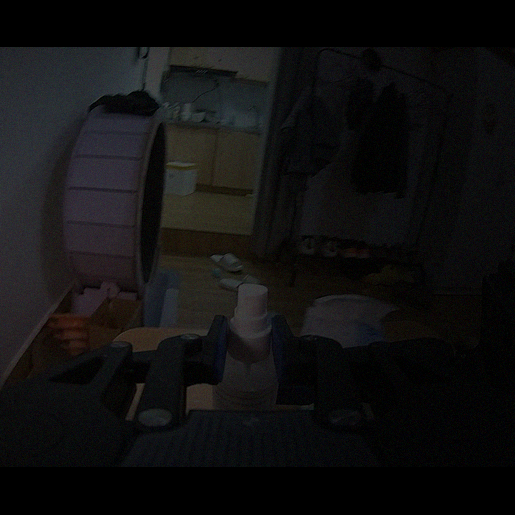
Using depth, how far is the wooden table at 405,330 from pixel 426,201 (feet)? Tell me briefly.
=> About 6.1 feet apart.
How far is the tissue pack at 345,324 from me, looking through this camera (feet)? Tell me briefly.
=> Approximately 1.3 feet.
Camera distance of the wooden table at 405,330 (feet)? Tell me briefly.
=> Depth: 1.8 feet.
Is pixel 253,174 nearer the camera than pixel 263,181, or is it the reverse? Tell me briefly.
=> Pixel 263,181 is closer.
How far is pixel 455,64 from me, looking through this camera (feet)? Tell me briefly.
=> About 5.4 feet.
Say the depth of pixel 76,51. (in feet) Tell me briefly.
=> The depth is 3.0 feet.
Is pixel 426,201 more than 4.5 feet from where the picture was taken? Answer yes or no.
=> yes
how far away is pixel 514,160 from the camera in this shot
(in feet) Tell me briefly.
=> The depth is 5.6 feet.
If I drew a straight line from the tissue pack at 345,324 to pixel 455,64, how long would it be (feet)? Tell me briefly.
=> Best guess: 7.5 feet.
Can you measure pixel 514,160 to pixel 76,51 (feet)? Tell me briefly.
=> My estimate is 8.9 feet.
